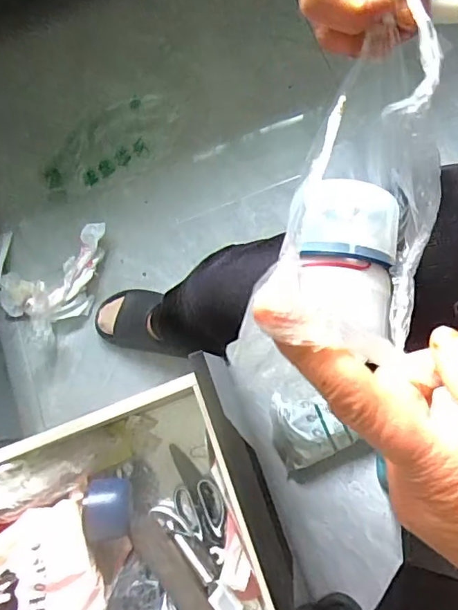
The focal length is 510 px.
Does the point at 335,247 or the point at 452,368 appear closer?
the point at 452,368

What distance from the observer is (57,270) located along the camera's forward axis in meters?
1.100

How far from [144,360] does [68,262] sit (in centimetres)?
25.2

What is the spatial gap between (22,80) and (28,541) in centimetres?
101.6

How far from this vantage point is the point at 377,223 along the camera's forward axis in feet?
1.383

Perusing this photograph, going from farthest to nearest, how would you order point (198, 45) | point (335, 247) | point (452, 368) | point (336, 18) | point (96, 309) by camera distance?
point (198, 45)
point (96, 309)
point (335, 247)
point (336, 18)
point (452, 368)

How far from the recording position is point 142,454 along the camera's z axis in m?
0.840

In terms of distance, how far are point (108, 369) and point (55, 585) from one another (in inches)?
15.46

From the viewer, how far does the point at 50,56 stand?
121.8 centimetres

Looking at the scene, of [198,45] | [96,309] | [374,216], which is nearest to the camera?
[374,216]

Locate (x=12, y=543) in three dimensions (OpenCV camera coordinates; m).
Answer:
(-0.305, 0.336, 0.776)

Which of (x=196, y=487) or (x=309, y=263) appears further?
(x=196, y=487)

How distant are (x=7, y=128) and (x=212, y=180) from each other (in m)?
0.518

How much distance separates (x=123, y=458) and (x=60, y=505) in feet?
0.353

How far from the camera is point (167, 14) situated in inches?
48.86

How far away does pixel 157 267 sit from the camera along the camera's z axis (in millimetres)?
1067

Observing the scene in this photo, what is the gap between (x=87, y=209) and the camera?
1.098 m

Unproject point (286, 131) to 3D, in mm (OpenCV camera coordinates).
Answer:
(127, -383, 1083)

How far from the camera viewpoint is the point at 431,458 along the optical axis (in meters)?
0.172

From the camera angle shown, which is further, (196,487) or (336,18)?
(196,487)

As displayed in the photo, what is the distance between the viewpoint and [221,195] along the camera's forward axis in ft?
3.542

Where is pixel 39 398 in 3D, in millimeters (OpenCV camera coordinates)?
(-371, 179, 1045)

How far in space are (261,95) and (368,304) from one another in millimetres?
886
